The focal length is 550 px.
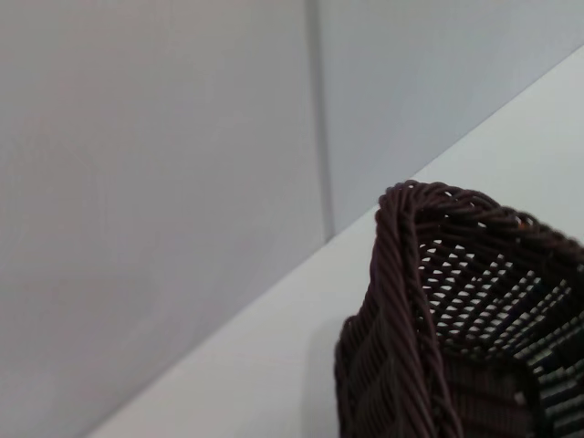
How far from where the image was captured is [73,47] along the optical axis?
29.0cm

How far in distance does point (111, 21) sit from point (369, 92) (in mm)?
238

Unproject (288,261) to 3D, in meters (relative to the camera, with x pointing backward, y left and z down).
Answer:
(-0.521, -0.003, 0.038)

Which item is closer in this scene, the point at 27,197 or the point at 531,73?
the point at 27,197

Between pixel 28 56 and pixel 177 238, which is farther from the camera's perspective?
pixel 177 238

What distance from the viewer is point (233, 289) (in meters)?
0.49

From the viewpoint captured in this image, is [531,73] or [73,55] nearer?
[73,55]

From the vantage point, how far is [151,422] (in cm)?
45.9

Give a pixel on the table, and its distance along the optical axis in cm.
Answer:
(274, 338), 49.4 cm

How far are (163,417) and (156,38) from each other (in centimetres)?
30.1

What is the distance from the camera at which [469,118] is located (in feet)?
2.01

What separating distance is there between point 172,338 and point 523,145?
0.41m

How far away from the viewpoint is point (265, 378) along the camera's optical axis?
0.47 meters

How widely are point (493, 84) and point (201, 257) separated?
39.1cm

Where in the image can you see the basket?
[430, 309]

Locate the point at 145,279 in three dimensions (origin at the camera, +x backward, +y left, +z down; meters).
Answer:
(-0.408, 0.103, 0.043)

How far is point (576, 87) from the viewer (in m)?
0.65

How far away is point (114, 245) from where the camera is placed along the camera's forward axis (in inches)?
14.66

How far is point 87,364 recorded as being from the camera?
0.41 m
